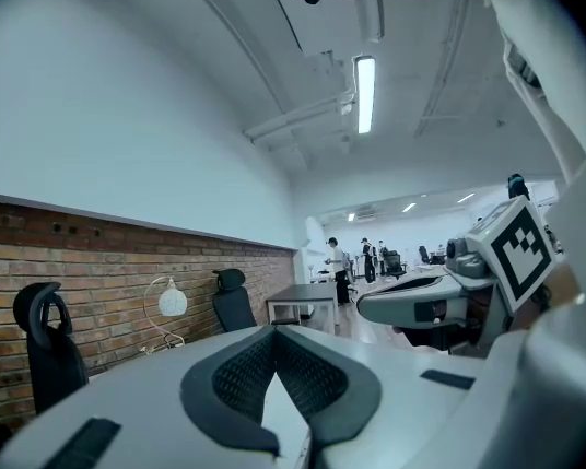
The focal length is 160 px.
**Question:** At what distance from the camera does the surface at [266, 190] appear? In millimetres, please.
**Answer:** The surface at [266, 190] sits 2130 millimetres from the camera.

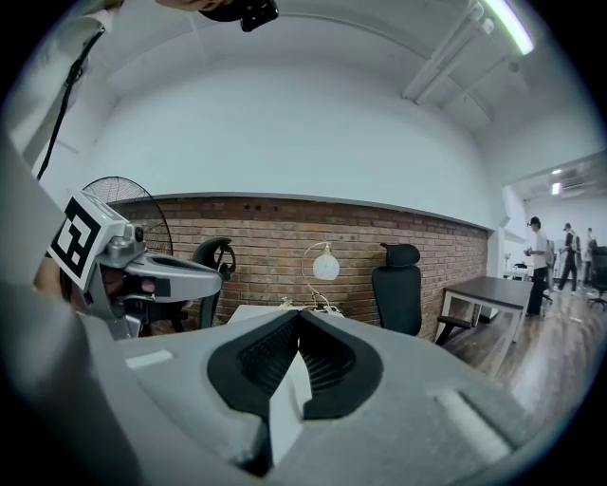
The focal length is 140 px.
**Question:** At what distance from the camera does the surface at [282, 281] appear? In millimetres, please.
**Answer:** The surface at [282, 281] sits 893 millimetres from the camera.

